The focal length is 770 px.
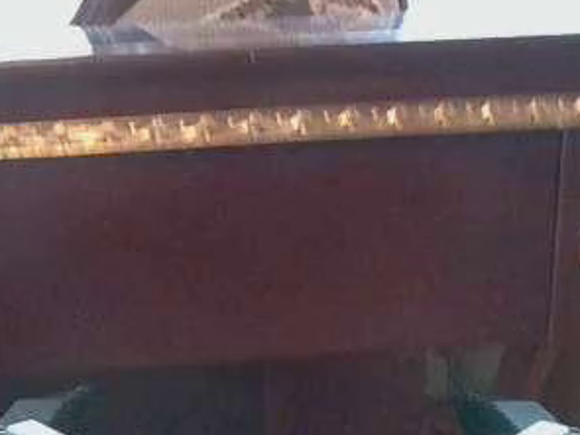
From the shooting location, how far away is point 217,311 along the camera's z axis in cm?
37.8

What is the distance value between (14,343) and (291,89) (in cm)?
18.2

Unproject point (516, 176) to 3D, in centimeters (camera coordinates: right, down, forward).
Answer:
(10.8, -2.0, 37.7)

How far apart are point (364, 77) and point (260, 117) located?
5.0 centimetres

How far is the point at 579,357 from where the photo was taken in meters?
0.43

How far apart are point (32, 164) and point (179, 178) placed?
67 mm

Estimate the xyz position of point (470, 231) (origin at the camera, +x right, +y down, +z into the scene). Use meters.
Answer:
(0.088, 0.007, 0.383)

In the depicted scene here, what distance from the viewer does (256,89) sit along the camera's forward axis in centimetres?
34.8

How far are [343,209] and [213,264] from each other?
6.7 cm

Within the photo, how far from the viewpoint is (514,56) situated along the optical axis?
35.4cm

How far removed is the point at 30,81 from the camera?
1.092 ft

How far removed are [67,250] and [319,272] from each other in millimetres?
122

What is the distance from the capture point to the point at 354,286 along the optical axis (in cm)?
38.4

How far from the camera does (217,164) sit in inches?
14.02

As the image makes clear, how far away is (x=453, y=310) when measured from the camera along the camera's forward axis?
39.4cm

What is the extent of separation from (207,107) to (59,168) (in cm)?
7.3

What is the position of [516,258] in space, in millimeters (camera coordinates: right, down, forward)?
(112, 21, 390)

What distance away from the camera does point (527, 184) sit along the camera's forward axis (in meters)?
0.38
